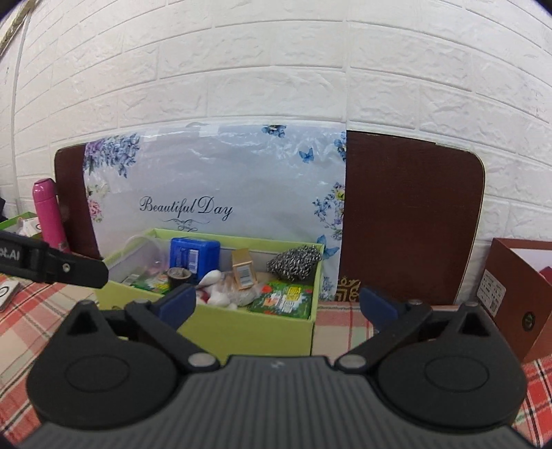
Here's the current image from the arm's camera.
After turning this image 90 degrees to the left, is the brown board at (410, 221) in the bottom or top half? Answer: top
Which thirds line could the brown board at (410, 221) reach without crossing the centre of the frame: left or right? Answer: right
